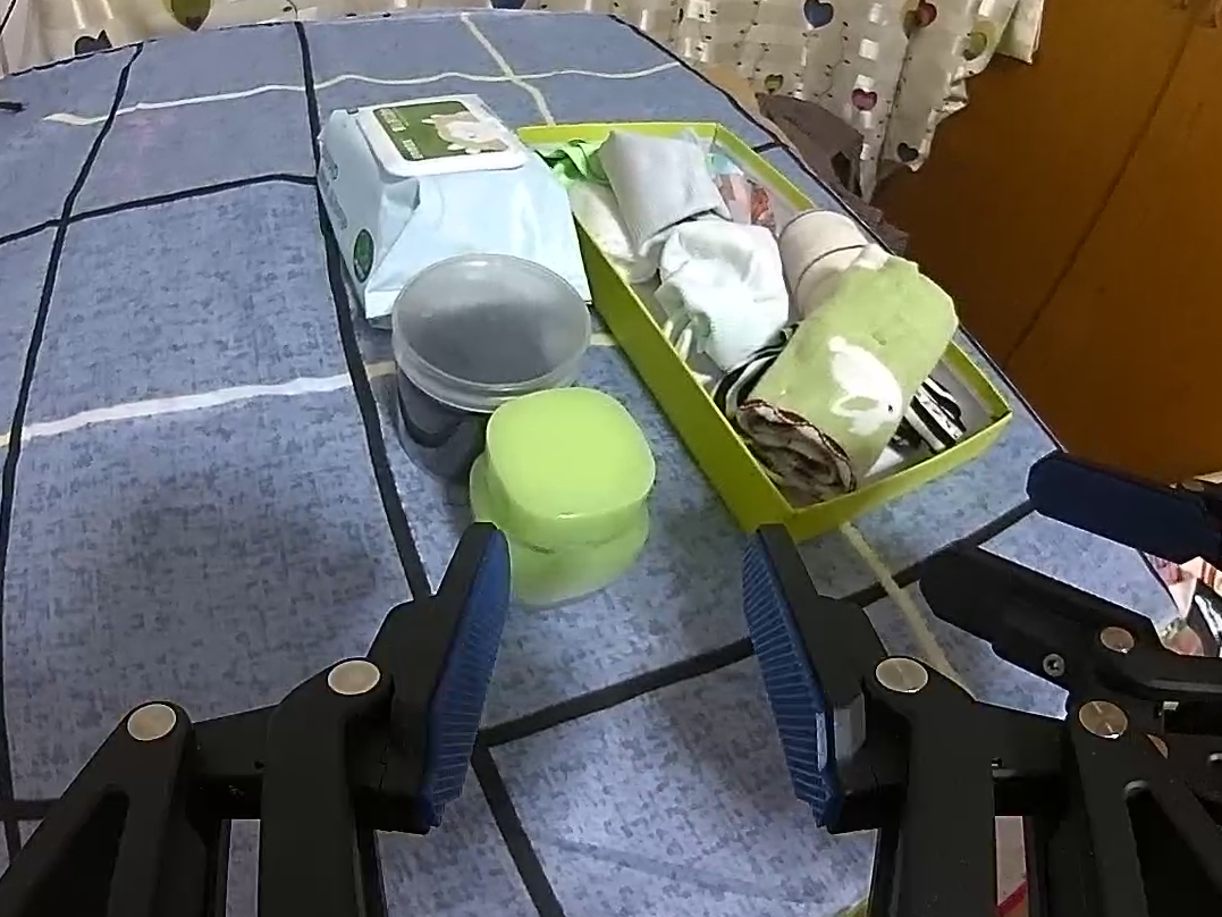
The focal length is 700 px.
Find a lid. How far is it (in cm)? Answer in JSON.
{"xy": [570, 456], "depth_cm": 20.2}
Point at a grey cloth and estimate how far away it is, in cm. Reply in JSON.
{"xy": [658, 179], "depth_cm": 33.0}
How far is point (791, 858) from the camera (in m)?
0.17
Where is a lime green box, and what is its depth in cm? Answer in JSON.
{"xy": [709, 436], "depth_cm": 27.1}
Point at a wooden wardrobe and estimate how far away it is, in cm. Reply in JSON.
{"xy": [1156, 216], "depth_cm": 75.3}
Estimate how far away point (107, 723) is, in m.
0.15
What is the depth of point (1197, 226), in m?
0.70
